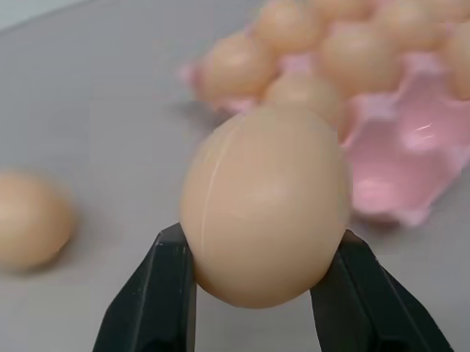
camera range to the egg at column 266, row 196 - 7.4cm
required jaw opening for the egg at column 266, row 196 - 3.7cm
